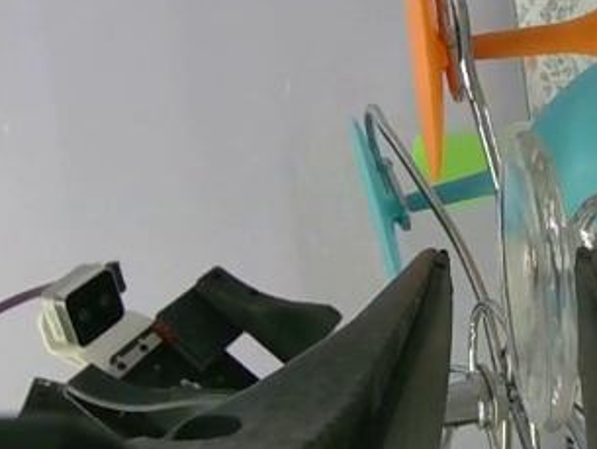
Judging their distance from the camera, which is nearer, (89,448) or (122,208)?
(89,448)

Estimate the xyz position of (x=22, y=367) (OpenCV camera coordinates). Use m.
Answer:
(-0.286, 0.150, 1.033)

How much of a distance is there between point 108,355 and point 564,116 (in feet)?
1.274

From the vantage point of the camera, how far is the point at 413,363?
0.095 meters

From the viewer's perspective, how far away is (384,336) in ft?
0.318

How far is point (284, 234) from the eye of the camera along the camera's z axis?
1060 millimetres

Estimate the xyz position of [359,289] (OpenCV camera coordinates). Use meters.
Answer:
(0.078, 0.079, 1.070)

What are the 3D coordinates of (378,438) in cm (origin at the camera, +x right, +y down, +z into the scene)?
(0.7, 1.9, 7.8)

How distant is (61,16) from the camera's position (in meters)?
1.029

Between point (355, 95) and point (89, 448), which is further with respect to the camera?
point (355, 95)

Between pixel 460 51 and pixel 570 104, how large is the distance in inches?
4.47

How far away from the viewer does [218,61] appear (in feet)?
3.437

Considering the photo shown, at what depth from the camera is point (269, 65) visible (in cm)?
105.4

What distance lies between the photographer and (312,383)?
0.087m

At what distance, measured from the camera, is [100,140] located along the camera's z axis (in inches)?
40.80

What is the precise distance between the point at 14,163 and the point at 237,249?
0.838 ft

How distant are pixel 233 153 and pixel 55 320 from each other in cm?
47.5

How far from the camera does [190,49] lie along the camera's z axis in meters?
1.044

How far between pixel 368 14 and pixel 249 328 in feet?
1.869

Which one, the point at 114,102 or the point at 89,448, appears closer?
the point at 89,448

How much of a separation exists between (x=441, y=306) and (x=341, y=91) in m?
0.963
